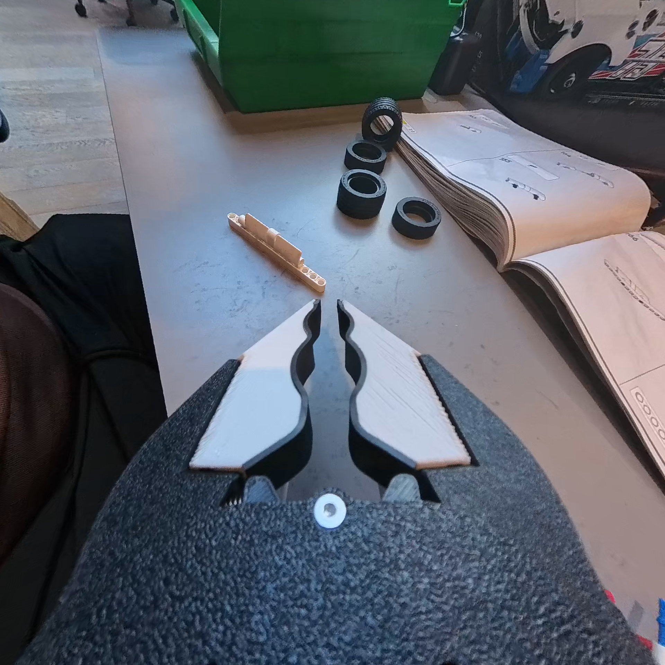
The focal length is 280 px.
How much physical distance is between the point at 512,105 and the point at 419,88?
0.137 m

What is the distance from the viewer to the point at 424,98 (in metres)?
0.404

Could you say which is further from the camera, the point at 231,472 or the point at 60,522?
the point at 60,522

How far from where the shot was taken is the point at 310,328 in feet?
0.397

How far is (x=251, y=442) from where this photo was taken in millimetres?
68

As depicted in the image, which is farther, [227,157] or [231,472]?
[227,157]

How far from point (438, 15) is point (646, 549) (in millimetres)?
510

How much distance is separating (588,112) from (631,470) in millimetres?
394

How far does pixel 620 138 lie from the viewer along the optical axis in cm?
30.9

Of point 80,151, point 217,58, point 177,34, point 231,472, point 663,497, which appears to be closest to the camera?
point 231,472

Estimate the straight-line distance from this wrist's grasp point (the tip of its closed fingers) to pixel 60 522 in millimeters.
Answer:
241

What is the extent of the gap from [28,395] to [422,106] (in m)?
0.533

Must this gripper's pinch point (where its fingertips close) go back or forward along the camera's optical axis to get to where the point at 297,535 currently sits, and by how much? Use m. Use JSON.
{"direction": "back", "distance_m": 0.104}

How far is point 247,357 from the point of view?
96mm

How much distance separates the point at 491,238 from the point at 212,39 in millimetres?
345

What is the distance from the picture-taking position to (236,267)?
8.43 inches

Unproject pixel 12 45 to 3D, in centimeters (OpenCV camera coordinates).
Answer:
(-193.1, -173.5, 168.4)

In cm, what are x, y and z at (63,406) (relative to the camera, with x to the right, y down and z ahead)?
(-21.1, 5.8, 21.8)

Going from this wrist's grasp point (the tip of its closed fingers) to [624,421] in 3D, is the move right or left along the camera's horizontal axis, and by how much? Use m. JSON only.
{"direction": "right", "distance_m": 0.201}

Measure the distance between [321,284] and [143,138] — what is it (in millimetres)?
245

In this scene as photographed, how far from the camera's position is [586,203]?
0.257 m

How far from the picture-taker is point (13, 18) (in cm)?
186.3

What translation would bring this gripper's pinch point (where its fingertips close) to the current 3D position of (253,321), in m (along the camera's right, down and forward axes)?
(-0.054, 0.006, 0.041)

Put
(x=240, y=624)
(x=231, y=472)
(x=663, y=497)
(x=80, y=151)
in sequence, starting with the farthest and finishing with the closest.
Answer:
1. (x=80, y=151)
2. (x=663, y=497)
3. (x=231, y=472)
4. (x=240, y=624)

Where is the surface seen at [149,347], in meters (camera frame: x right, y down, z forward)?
(-0.184, 0.015, 0.279)

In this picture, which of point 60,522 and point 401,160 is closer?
point 60,522

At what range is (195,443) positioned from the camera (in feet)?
0.222
